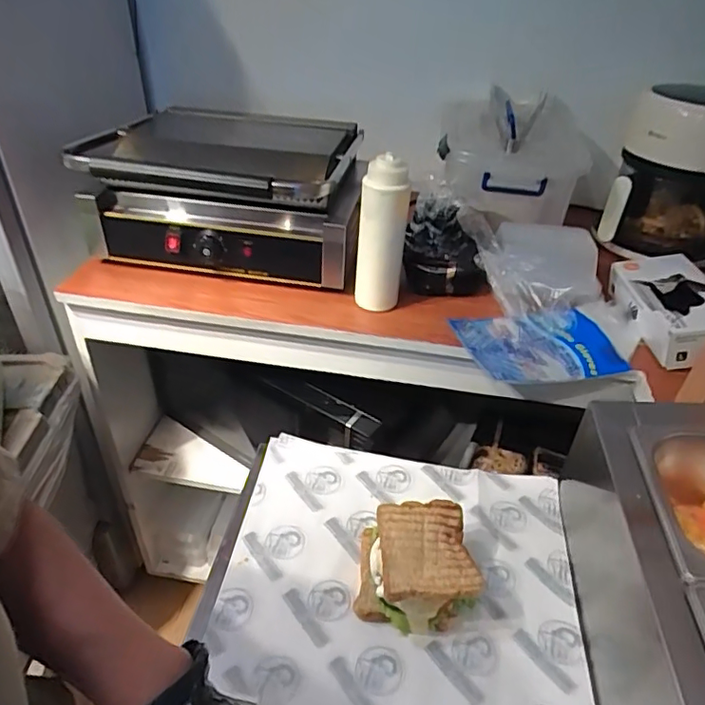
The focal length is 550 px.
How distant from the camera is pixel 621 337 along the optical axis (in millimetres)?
832

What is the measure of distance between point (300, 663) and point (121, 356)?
0.694m

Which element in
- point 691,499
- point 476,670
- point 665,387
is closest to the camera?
point 476,670

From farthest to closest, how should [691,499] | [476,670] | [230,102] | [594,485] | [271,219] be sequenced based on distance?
[230,102] > [271,219] > [594,485] > [691,499] > [476,670]

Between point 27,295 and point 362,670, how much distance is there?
0.784 metres

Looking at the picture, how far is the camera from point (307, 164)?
84.4cm

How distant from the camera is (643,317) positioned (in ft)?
2.692

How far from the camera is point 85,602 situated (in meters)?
0.349

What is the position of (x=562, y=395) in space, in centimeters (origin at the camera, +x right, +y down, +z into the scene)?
(31.2, 6.4, 81.5)

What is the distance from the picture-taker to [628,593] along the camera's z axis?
0.557 meters

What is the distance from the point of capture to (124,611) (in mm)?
355

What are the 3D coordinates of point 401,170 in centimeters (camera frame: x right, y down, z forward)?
(6.6, -24.4, 73.6)

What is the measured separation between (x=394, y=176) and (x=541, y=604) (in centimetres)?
53.8

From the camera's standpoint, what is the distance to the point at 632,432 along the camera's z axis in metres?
0.566

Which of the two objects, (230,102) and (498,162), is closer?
(498,162)

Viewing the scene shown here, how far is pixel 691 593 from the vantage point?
0.414 m

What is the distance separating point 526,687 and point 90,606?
1.238ft

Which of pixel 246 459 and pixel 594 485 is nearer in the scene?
pixel 594 485

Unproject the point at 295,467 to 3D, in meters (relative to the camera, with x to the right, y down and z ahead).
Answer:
(-0.070, 0.143, 0.680)

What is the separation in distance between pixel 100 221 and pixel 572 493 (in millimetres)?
805

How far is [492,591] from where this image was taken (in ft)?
1.838

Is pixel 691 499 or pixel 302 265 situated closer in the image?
pixel 691 499

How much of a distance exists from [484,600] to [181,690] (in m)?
0.329
